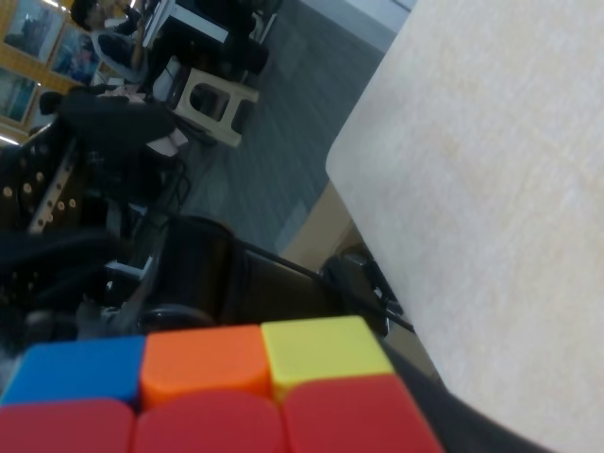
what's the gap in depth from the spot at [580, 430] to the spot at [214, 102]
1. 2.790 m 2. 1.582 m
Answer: 1.
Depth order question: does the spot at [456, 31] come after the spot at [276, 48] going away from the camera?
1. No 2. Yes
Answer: 1.
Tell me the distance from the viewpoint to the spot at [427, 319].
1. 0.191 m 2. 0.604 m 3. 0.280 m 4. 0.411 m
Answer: 4.
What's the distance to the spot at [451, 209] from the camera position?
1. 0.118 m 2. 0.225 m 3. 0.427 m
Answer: 3.
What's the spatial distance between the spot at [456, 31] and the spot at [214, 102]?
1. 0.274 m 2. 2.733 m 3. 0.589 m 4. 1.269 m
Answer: 2.
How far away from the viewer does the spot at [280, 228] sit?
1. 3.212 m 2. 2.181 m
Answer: 2.
